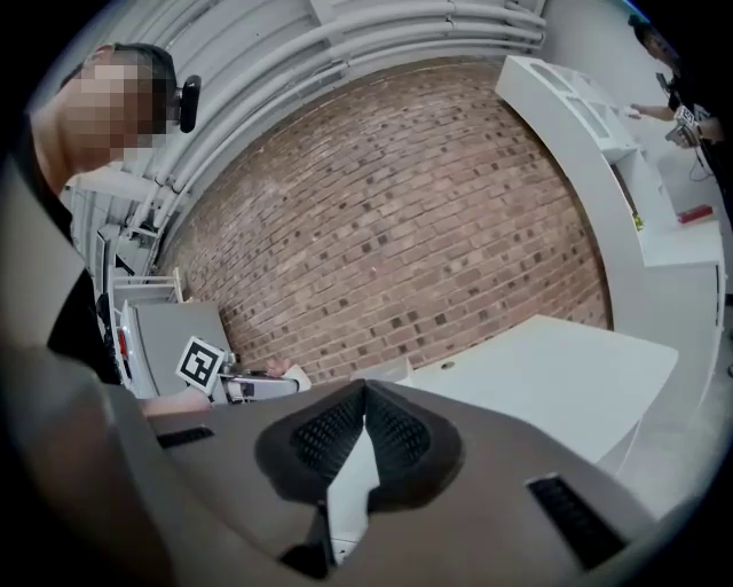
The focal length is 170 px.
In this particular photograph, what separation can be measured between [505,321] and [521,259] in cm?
28.1

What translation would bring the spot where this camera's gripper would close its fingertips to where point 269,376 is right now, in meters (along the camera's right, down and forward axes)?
(-0.147, 0.075, 0.125)

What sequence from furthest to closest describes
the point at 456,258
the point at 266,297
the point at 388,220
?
1. the point at 266,297
2. the point at 388,220
3. the point at 456,258

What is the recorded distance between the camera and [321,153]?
2.529 feet

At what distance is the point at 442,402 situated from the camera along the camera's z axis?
0.242 ft

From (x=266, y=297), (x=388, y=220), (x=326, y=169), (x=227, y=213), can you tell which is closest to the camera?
(x=388, y=220)

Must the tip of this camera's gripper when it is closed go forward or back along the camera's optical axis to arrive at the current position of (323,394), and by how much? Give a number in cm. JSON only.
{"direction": "back", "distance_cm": 2.5}

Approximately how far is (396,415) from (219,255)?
1.401 m

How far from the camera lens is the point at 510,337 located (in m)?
0.563

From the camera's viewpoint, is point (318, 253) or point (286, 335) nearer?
point (318, 253)

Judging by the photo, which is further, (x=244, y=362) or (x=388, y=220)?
(x=244, y=362)

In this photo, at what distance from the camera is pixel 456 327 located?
0.673 metres

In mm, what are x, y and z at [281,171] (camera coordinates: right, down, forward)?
(-519, -727, 826)

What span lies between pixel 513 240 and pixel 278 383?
3.053 ft

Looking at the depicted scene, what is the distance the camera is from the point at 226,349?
2.767 ft

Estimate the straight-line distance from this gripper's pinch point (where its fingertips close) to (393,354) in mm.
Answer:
671

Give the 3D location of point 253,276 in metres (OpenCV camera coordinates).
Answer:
(-0.662, -0.101, 0.880)

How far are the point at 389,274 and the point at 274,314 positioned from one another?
2.108 feet

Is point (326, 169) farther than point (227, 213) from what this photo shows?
No

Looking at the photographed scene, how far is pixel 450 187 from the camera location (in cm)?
65.2

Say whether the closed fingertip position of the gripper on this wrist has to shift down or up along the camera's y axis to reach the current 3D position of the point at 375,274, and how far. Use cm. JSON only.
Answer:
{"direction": "up", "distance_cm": 13.9}

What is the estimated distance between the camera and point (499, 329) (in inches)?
24.88

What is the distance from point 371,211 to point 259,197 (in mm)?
722

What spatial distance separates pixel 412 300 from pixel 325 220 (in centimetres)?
54.9

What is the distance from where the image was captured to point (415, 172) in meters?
0.680

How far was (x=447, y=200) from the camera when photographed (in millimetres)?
659

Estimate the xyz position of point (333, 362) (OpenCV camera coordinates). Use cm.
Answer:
(-17.0, 33.1, 79.3)
